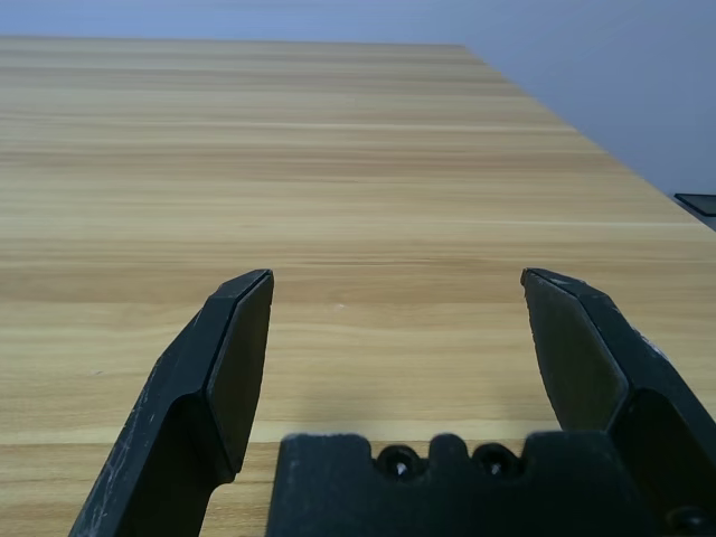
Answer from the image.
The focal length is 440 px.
does the camera sit more than 3 centimeters from pixel (576,487)

yes

does the camera sit more than 38 centimeters from pixel (695,279)

no

does the camera sit more than 30 centimeters from pixel (261,469)

no

does the camera sit more than 40 centimeters from pixel (341,401)

no

